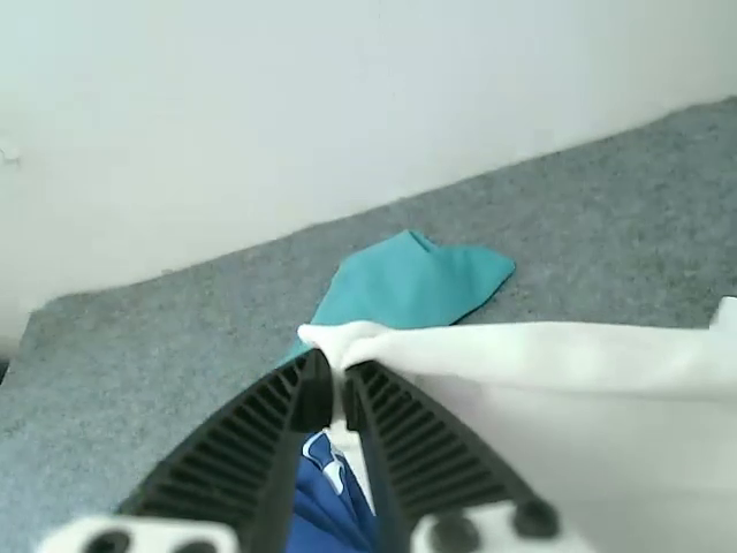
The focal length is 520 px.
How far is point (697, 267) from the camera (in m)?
0.422
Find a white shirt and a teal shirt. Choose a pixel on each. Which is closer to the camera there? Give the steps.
White shirt: pixel (553, 380), depth ≈ 15.0 cm
Teal shirt: pixel (409, 288), depth ≈ 43.3 cm
Comparison: 15.0 < 43.3
Closer to the camera: white shirt
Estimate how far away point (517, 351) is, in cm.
14.6
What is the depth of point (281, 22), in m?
0.450
